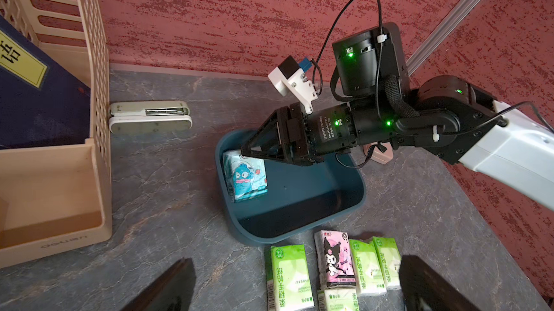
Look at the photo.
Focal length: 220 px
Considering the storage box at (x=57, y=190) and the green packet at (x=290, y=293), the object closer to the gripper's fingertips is the green packet.
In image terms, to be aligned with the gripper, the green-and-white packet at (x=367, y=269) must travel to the left.
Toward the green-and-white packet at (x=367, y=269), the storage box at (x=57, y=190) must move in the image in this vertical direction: down.
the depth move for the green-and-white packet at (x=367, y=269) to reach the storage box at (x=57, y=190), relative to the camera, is closer
